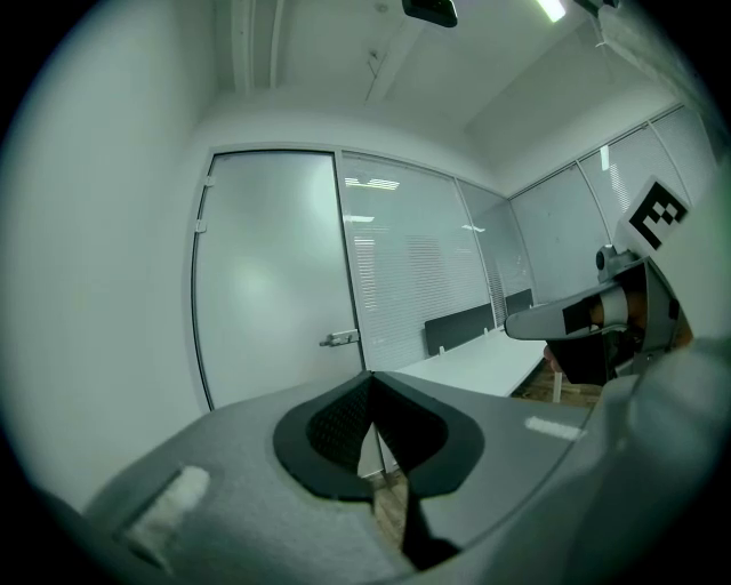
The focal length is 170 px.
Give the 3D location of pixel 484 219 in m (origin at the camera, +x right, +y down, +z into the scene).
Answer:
(1.280, -0.768, 1.590)

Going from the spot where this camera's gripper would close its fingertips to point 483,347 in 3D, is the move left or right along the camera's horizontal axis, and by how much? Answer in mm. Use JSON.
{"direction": "right", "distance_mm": 661}

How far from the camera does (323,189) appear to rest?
100.9 centimetres

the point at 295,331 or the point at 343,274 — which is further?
the point at 343,274

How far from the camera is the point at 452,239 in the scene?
132.4 cm

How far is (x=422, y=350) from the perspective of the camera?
104.2 centimetres

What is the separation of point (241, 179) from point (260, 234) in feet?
1.446

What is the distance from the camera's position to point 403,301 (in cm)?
106.1

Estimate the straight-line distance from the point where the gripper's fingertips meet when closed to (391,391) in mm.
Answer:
27

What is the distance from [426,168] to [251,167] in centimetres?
147.3

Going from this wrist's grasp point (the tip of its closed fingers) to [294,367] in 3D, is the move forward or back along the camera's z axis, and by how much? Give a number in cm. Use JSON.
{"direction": "forward", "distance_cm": 67.4}

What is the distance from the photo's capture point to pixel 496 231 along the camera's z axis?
163.9cm

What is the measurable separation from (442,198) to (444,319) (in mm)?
1096

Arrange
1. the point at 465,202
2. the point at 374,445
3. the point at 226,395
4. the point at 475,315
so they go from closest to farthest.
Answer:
the point at 226,395 < the point at 374,445 < the point at 475,315 < the point at 465,202

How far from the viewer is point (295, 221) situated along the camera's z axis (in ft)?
2.997

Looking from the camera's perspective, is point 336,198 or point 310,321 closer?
point 310,321

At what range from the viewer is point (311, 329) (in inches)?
33.43

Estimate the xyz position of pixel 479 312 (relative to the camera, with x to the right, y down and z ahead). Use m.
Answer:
(0.874, 0.174, 1.205)

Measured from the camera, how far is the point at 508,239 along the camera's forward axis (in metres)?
1.729

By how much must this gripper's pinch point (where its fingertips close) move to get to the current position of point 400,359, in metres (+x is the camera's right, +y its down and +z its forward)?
(0.190, 0.362, 0.873)

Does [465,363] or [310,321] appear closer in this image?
[465,363]

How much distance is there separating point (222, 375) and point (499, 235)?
2661mm

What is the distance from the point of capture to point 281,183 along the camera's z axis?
36.08 inches

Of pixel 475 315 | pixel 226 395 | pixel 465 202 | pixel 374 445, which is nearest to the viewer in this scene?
pixel 226 395

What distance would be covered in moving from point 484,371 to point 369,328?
0.593 m

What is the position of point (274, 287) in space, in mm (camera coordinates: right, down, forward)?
(-474, -15, 821)

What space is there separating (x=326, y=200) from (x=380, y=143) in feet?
2.975
